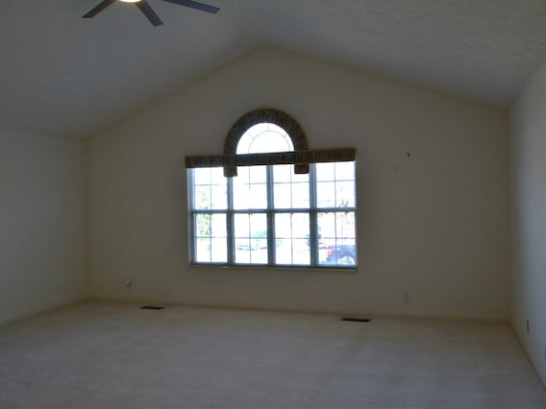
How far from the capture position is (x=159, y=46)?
5360 mm

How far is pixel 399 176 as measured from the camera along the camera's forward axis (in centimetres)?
580

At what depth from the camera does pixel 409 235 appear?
18.9ft

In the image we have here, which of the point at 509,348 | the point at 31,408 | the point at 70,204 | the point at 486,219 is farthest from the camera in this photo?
the point at 70,204

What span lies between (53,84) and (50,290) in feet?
9.16

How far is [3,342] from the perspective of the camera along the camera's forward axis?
508 centimetres

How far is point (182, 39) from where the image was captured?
5.39 meters

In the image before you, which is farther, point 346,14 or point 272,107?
point 272,107

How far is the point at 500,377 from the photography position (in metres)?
3.86

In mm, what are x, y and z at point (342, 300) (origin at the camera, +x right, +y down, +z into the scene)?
(842, 1168, 5998)

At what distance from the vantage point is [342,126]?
19.7ft

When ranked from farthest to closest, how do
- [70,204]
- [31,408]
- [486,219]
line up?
1. [70,204]
2. [486,219]
3. [31,408]

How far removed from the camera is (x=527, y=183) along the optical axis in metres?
4.27

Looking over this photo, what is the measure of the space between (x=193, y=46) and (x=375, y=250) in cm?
317

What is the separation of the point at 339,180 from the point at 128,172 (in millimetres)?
2980

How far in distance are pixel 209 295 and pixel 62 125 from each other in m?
2.91

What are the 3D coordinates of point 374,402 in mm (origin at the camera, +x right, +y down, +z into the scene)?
(704, 1378, 3445)

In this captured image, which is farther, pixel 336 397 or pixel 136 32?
pixel 136 32

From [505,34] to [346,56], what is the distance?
2.48 m

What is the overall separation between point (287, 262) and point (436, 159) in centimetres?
219

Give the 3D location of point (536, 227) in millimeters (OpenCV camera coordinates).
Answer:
(2062, 177, 3885)

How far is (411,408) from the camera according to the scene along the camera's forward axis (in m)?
3.35

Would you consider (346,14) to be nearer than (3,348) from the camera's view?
Yes
